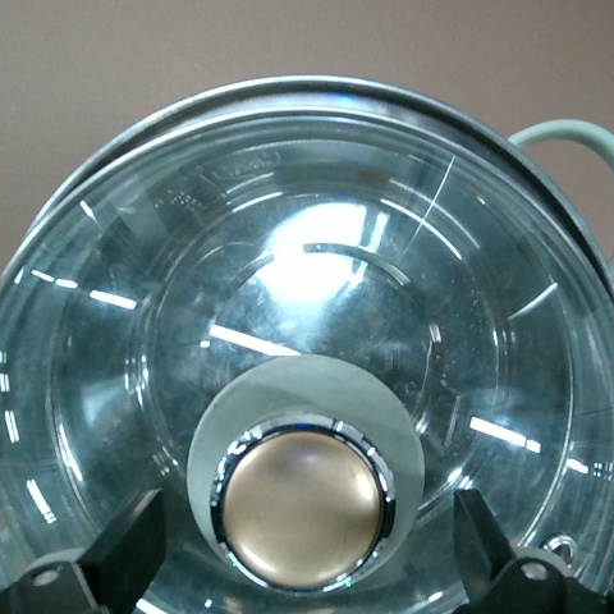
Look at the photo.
Is the lid located at <312, 255> within a radius of 20 cm around the gripper fingertips? Yes or no?
yes

distance gripper fingertips→the tan knob located at <299, 507>? Measure in cm. Just the number.
4.3

